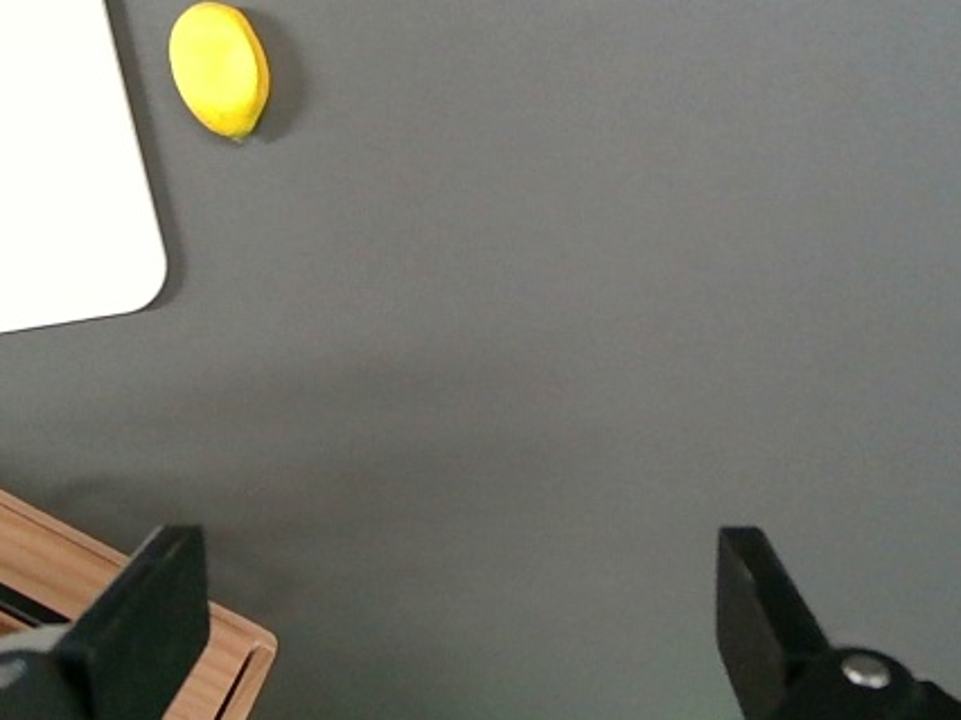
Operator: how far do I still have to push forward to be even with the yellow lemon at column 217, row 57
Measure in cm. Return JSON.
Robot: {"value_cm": 39.8}
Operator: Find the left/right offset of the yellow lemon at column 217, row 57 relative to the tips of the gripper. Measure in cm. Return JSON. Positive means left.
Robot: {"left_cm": 17.1}
